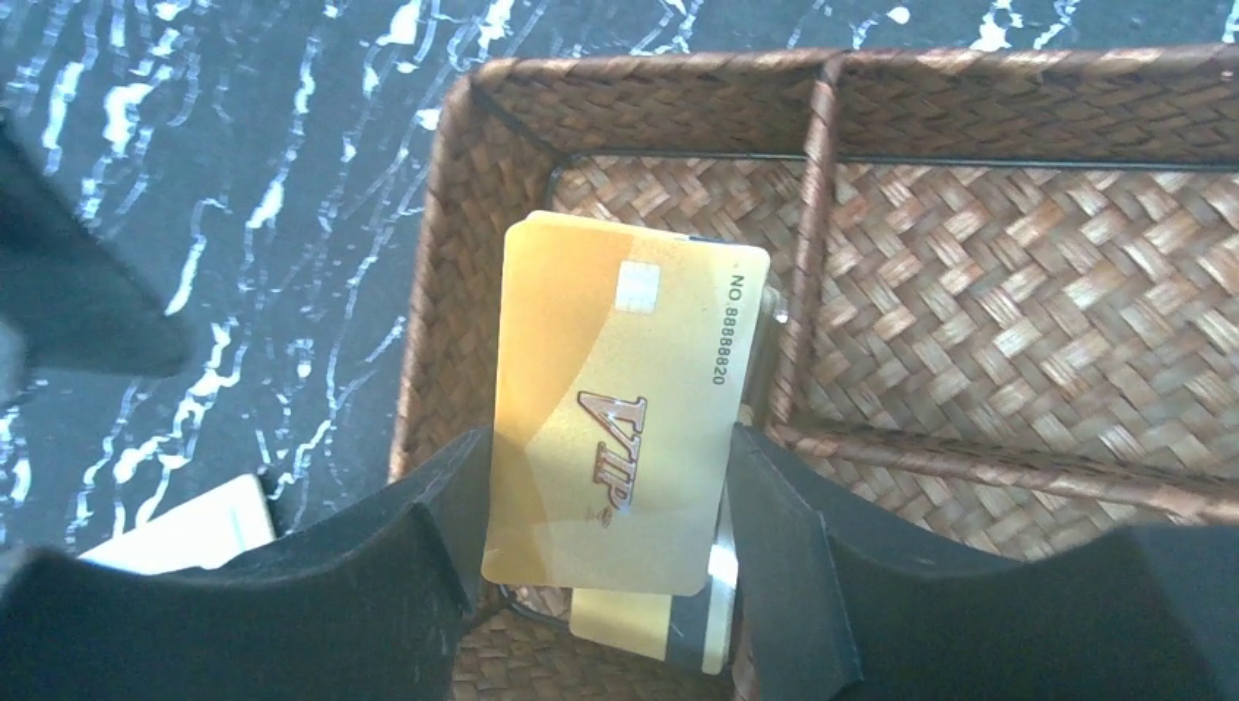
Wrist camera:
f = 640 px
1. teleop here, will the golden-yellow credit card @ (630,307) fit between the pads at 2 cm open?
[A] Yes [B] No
B
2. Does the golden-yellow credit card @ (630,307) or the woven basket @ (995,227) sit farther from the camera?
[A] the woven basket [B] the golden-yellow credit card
A
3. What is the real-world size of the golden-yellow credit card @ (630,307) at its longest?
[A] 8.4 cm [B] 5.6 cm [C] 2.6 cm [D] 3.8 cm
A
